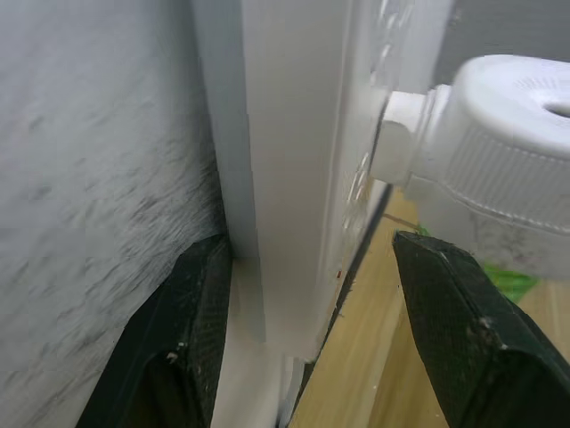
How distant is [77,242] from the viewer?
2.44 inches

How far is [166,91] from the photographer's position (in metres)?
0.068

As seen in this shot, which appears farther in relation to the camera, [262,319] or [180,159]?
[262,319]

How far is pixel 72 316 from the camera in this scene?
0.061m

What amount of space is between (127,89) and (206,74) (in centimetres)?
1.5

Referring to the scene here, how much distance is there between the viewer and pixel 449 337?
68mm

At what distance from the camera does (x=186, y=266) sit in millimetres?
72

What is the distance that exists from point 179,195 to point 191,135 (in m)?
0.017

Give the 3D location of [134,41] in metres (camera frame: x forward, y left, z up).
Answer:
(0.064, 0.027, 0.031)

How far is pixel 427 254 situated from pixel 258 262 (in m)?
0.041

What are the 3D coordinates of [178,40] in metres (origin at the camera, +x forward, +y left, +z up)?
(0.062, 0.019, 0.030)

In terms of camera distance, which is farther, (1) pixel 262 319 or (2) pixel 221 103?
(1) pixel 262 319

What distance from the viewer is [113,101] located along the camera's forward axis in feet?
0.197

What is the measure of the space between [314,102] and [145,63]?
0.031 m

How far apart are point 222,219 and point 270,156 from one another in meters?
0.028

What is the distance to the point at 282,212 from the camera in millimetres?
79

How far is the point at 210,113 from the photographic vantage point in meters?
0.068

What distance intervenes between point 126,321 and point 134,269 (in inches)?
0.42

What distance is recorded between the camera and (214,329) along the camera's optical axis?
0.073 meters

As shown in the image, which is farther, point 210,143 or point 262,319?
point 262,319

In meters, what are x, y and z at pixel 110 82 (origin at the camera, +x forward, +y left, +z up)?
(0.062, 0.031, 0.023)
